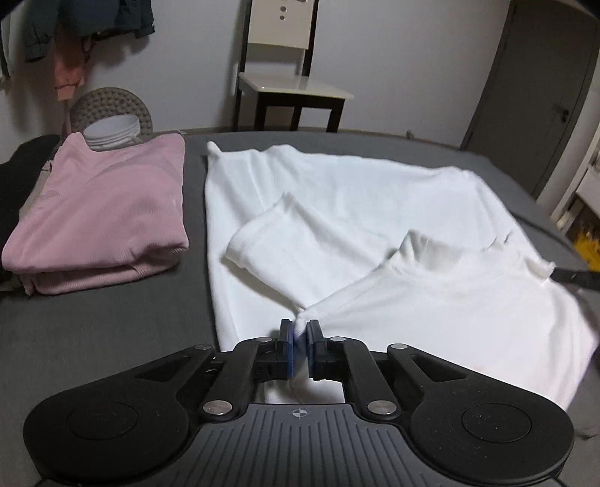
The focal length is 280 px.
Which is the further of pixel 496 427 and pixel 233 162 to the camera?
pixel 233 162

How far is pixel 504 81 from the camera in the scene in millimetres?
1471

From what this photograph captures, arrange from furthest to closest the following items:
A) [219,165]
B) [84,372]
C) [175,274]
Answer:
[219,165] → [175,274] → [84,372]

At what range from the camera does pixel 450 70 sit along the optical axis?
4.900ft

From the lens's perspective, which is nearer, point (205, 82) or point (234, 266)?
point (234, 266)

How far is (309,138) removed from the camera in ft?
1.252

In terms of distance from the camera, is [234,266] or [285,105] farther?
[285,105]

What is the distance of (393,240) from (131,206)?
20.8 centimetres

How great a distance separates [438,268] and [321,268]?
0.304ft

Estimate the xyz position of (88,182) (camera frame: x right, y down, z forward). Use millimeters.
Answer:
(-157, -57, 161)

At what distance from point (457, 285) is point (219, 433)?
0.204 meters

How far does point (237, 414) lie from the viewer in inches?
2.30

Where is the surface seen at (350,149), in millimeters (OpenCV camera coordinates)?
(74, -160, 382)

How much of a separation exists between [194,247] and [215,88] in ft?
4.382

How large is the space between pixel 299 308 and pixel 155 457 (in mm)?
133

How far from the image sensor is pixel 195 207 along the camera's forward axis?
23.2 centimetres

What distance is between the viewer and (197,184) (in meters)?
0.255

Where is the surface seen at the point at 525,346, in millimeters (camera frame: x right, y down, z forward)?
(187, 72, 169)

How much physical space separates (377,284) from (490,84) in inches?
101.49

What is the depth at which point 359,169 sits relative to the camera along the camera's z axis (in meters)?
0.327

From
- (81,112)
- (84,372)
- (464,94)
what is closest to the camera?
(84,372)

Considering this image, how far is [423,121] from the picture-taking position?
1789mm

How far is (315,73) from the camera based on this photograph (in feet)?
4.252
